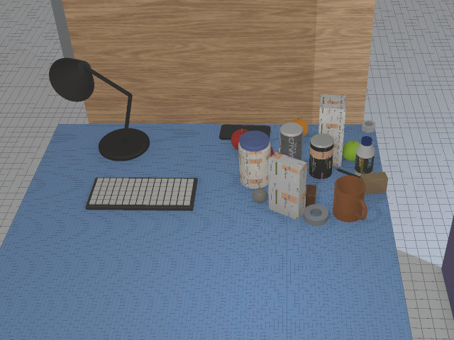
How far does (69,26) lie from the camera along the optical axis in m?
2.300

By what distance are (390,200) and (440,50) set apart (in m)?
1.376

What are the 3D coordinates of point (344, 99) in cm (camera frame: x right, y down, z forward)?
(32.9, -19.8, 184.5)

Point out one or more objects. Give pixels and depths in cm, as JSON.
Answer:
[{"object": "ball", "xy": [259, 195], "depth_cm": 179.8}]

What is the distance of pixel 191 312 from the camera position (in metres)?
1.542

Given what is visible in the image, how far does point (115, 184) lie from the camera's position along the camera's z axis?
1.894 meters

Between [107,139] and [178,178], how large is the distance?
1.030 ft

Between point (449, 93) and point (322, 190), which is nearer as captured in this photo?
point (322, 190)

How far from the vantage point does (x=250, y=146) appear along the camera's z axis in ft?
5.850

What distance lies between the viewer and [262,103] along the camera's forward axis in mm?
2445

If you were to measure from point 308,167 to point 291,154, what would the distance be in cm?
7.1

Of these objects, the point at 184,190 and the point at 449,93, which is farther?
the point at 449,93

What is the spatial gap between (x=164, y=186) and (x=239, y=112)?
693mm

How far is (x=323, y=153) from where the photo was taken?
182.8 centimetres

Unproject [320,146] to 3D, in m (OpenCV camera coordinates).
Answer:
(0.258, -0.066, 1.817)

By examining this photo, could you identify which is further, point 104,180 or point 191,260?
point 104,180

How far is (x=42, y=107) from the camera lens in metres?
3.520

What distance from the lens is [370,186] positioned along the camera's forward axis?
1.817m
